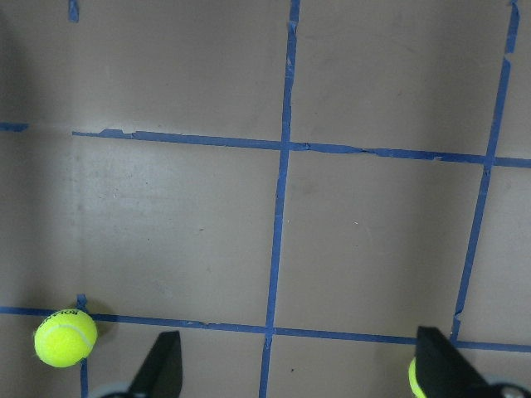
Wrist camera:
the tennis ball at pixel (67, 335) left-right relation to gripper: Left
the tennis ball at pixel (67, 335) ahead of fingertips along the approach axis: 0.274 meters
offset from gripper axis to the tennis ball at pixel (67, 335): 0.245 meters left and 0.132 meters down
